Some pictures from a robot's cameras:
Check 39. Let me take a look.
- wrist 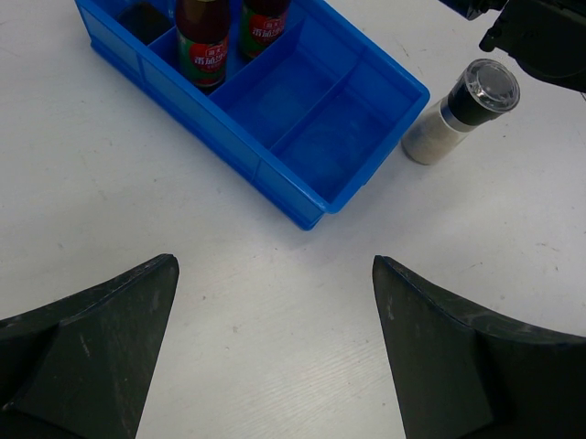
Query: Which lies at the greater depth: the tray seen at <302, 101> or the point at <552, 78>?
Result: The tray seen at <302, 101>.
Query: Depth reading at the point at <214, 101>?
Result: 379 millimetres.
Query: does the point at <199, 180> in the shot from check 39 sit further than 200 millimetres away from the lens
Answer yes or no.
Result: Yes.
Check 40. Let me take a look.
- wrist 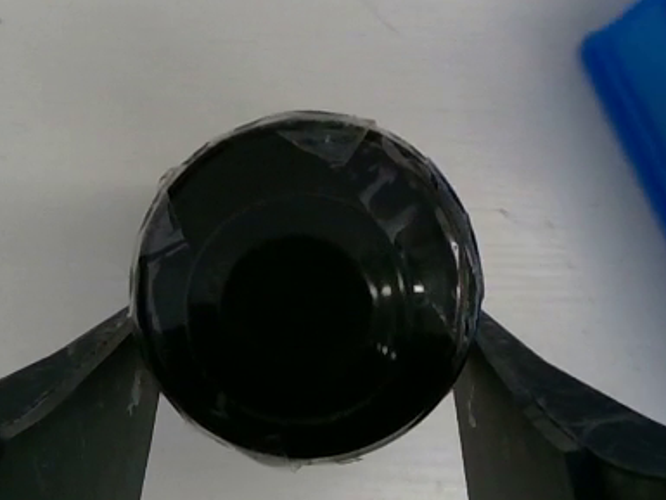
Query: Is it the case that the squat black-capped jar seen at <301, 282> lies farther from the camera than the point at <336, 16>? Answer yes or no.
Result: No.
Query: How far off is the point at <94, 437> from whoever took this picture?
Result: 105 millimetres.
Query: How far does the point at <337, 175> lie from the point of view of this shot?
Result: 107 millimetres.
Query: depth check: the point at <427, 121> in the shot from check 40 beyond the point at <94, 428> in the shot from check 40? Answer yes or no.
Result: Yes.
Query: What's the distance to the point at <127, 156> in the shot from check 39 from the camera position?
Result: 393 millimetres.
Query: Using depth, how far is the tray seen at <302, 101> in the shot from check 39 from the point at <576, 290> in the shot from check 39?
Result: 436 millimetres.
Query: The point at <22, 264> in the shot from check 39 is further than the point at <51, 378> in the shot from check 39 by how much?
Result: 268 millimetres.
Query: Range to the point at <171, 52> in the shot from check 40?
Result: 292 millimetres.
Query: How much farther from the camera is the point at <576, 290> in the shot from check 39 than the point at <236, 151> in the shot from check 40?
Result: 360 millimetres.
